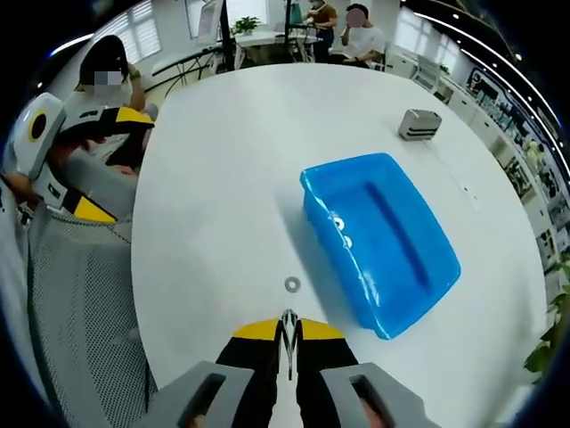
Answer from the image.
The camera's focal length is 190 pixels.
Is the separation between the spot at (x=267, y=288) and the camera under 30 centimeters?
Yep
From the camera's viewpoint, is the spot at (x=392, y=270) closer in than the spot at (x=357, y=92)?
Yep
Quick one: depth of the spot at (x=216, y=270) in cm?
About 18.4 centimeters
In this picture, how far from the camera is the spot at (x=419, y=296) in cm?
About 16.2 centimeters
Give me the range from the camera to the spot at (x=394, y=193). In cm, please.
About 19.9 centimeters
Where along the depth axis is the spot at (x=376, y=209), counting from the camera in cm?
About 21.5 centimeters
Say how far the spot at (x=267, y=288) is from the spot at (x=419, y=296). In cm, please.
About 16.9 centimeters
